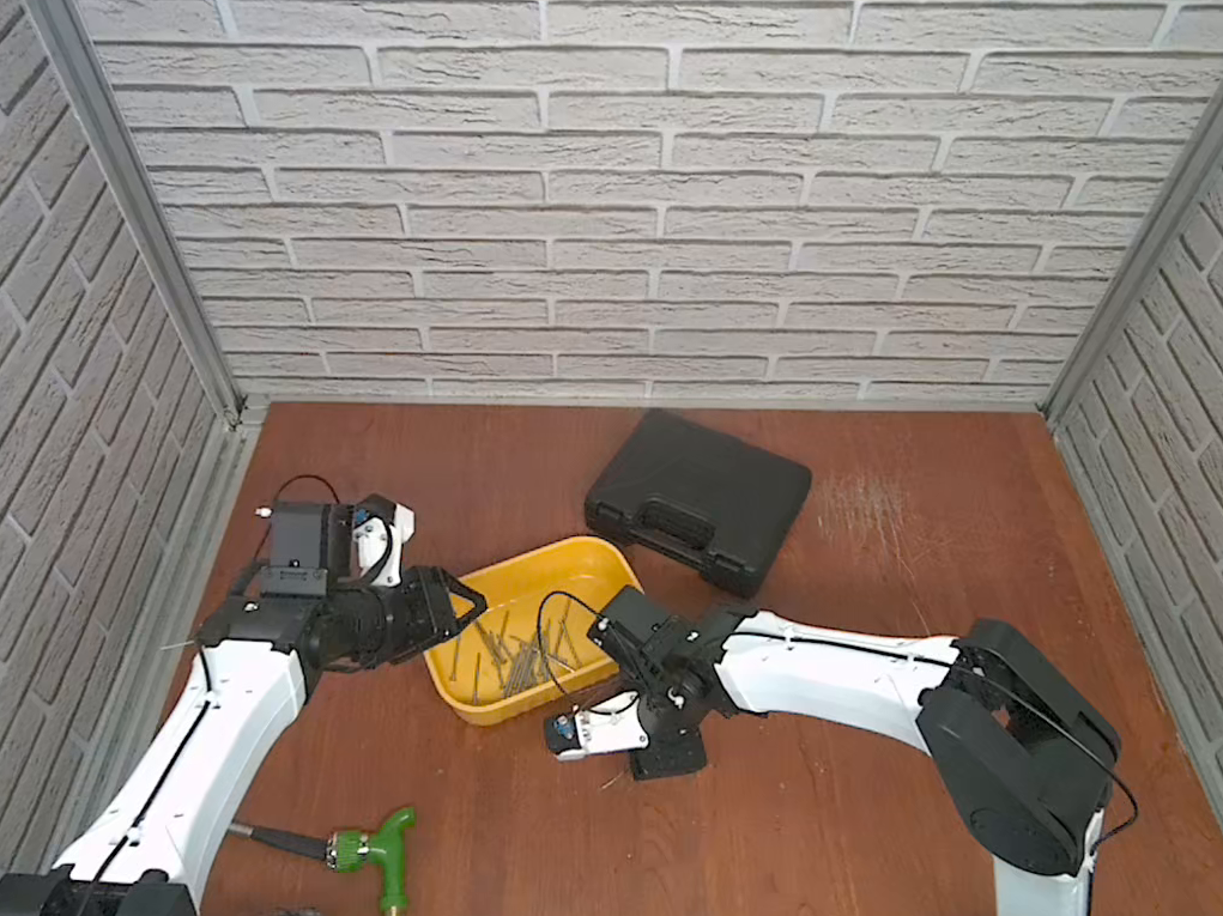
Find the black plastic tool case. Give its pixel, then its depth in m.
(725, 504), 1.045 m
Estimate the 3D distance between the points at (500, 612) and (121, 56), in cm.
71.2
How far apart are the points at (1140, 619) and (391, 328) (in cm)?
103.1
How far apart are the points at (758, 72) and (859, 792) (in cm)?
75.4
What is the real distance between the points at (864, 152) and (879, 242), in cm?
12.9
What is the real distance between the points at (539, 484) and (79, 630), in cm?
54.6
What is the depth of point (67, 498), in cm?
89.7
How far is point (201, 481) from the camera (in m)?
1.194
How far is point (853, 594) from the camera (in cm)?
105.9
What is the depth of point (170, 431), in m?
1.117
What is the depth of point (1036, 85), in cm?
91.6
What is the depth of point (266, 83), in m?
0.917
